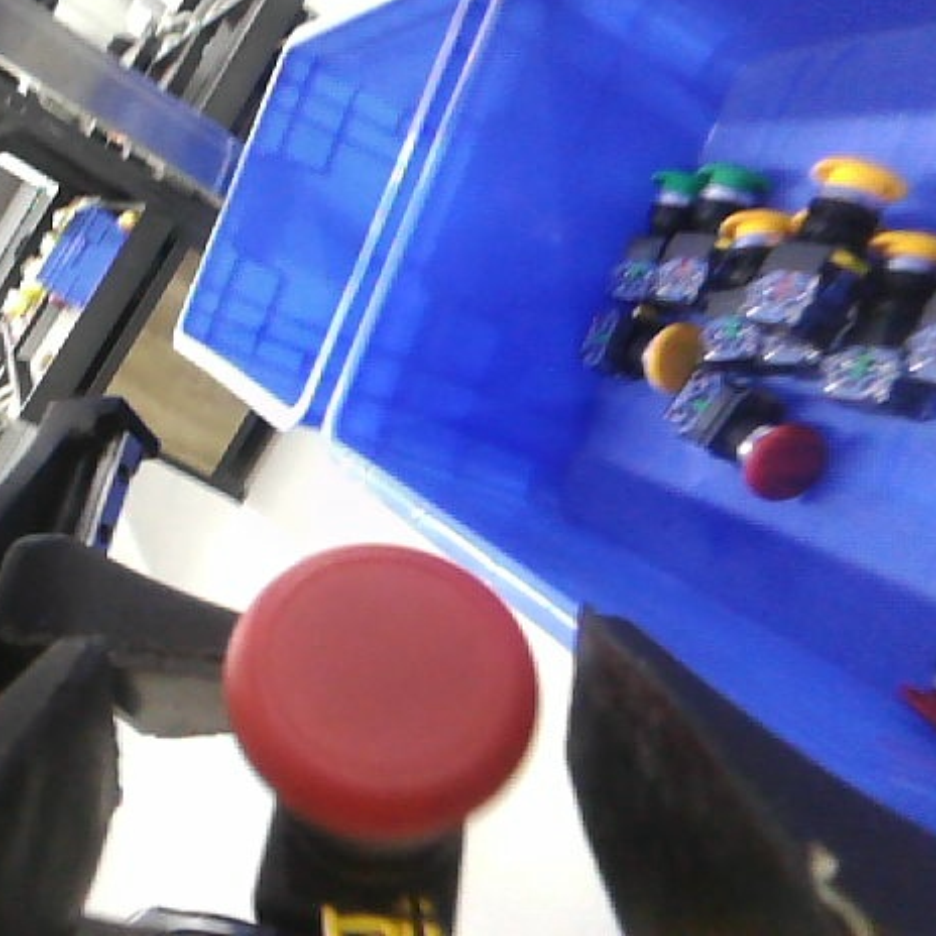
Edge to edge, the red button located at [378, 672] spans 0.036 m.
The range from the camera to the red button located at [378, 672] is 0.118 m.
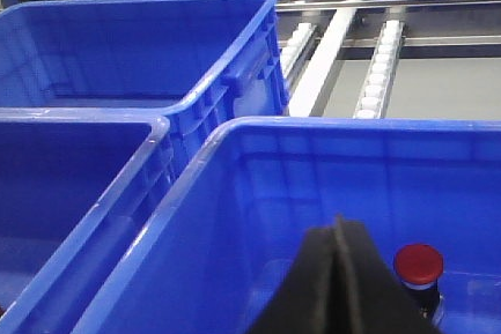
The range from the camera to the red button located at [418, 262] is 0.445 m.
